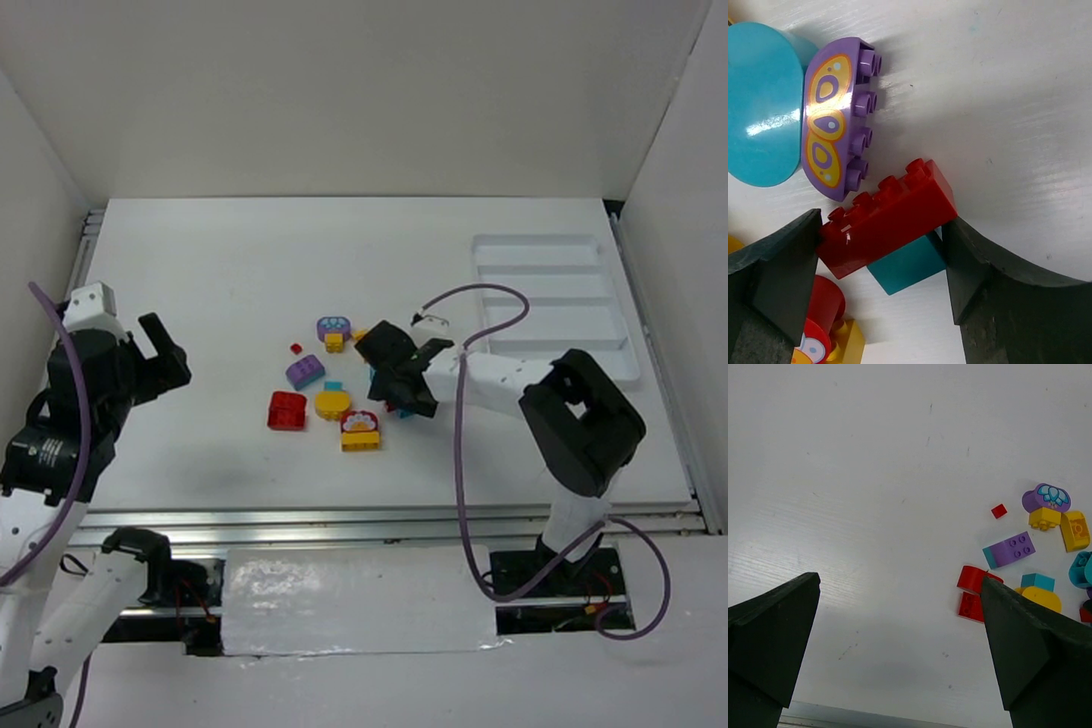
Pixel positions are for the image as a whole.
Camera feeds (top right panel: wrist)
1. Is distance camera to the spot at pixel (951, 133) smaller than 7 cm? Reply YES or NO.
NO
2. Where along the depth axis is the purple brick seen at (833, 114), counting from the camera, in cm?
11.0 cm
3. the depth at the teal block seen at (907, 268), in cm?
13.5 cm
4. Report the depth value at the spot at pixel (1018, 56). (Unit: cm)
12.9 cm
